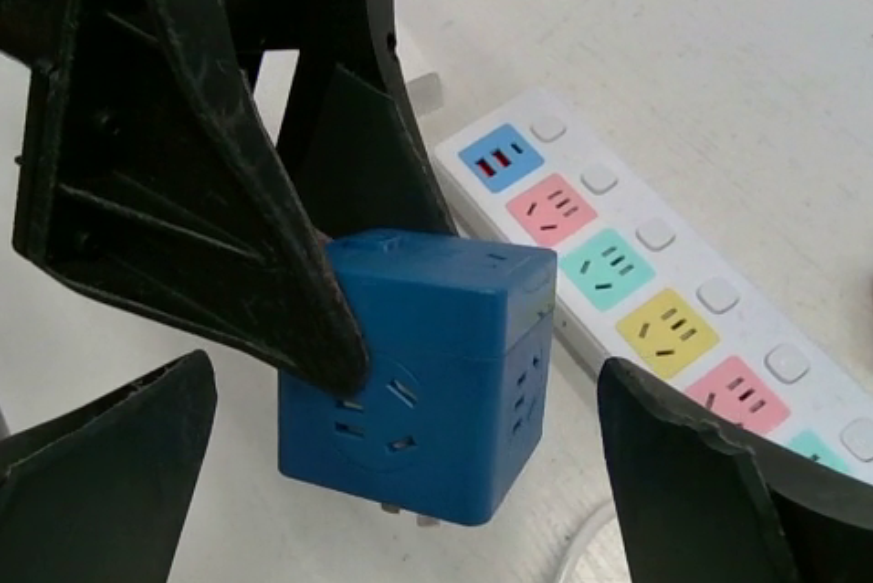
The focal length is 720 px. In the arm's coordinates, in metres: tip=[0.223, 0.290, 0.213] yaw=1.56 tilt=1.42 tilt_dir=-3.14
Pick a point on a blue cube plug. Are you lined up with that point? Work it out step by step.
Blue cube plug: at (437, 437)
Where the gripper would land if it went straight down: (417, 406)
Error right in the picture ≈ 0.004 m
Error up in the picture ≈ -0.006 m
Picture right, in the arm's axes = (cos(yaw), sin(yaw)) = (cos(1.56), sin(1.56)) = (0.011, 1.000)
Picture up, in the arm's axes = (-sin(yaw), cos(yaw)) = (-1.000, 0.011)
Move = error right * picture right + error up * picture up = 0.004 * (0.011, 1.000) + (-0.006) * (-1.000, 0.011) = (0.006, 0.004) m
New position = tip + move = (0.223, 0.290) + (0.006, 0.004) = (0.229, 0.294) m
Length of the move = sqrt(0.006^2 + 0.004^2) = 0.007 m
Lined up (within 0.02 m)? 0.007 < 0.02, so yes
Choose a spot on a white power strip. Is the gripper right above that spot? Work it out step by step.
White power strip: at (647, 296)
Where the gripper would land if it went straight down: (417, 406)
Error right in the picture ≈ 0.086 m
Error up in the picture ≈ 0.106 m
Picture right, in the arm's axes = (cos(yaw), sin(yaw)) = (cos(1.56), sin(1.56)) = (0.011, 1.000)
Picture up, in the arm's axes = (-sin(yaw), cos(yaw)) = (-1.000, 0.011)
Move = error right * picture right + error up * picture up = 0.086 * (0.011, 1.000) + 0.106 * (-1.000, 0.011) = (-0.105, 0.087) m
New position = tip + move = (0.223, 0.290) + (-0.105, 0.087) = (0.118, 0.377) m
Length of the move = sqrt((-0.105)^2 + 0.087^2) = 0.136 m
Lined up (within 0.02 m)? 0.136 >= 0.02, so no
